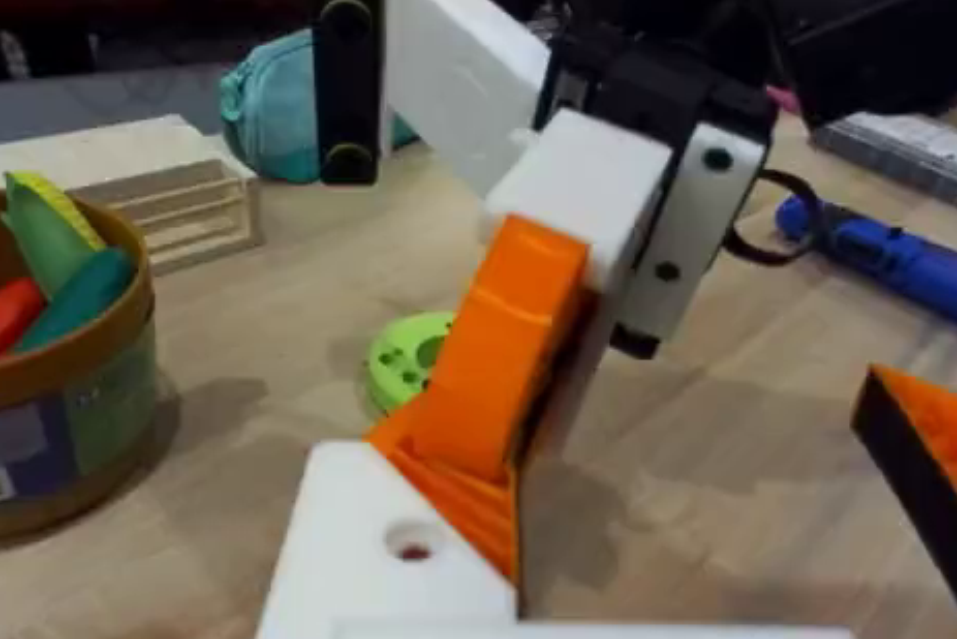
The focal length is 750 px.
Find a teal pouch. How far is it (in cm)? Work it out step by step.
Location: (267, 96)
Edges: (264, 44), (272, 177)
Size in pixels = √((272 - 264)² + (177 - 44)²) = 133 px
Real size ≈ 9.6 cm
Depth = focal length · real size / size in pixels = 750 · 9.6 / 133 = 54.1 cm
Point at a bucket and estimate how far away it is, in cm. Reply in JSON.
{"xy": [7, 441], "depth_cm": 27.7}
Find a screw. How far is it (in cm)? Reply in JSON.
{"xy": [718, 158], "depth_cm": 20.3}
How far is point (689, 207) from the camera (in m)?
0.210
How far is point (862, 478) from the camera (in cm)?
41.9
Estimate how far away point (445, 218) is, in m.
0.586
